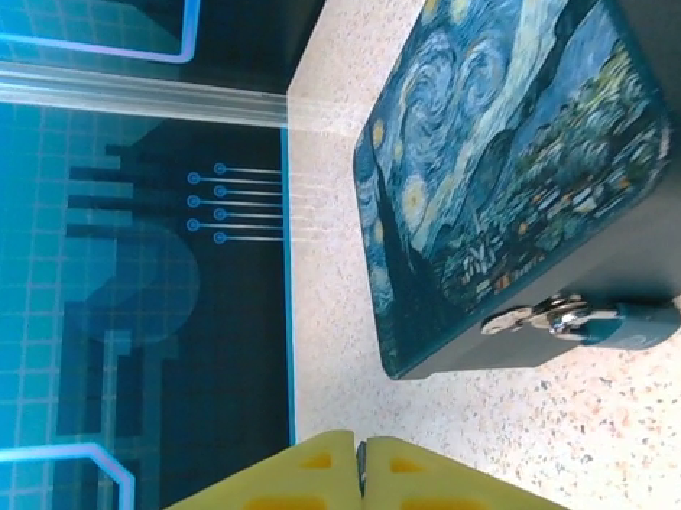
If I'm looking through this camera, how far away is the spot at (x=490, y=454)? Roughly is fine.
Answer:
12 inches
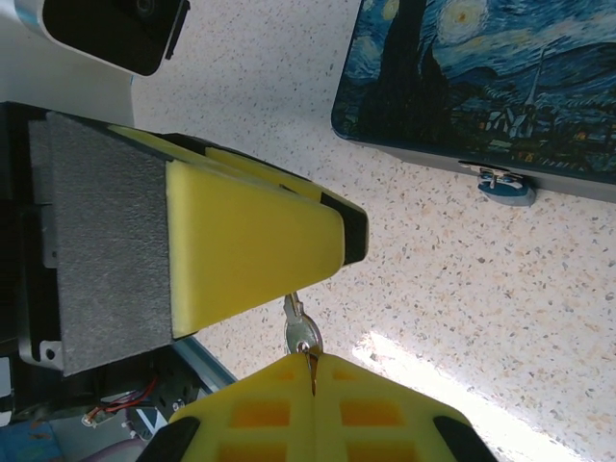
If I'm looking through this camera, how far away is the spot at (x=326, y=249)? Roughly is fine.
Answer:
3 inches
